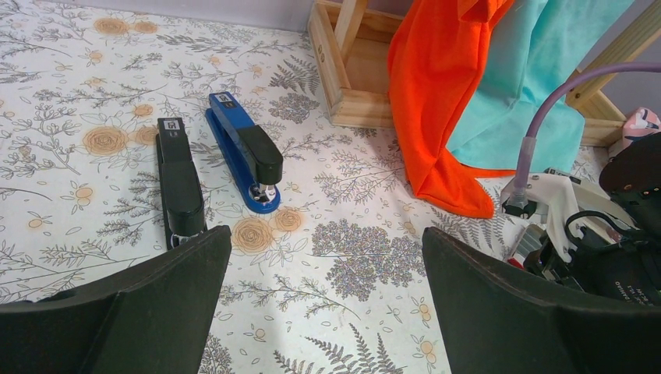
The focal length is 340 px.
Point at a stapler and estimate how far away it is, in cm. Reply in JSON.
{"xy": [253, 156], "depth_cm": 30.4}
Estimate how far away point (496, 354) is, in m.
0.084
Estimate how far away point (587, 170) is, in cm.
57.3
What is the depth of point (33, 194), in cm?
29.0
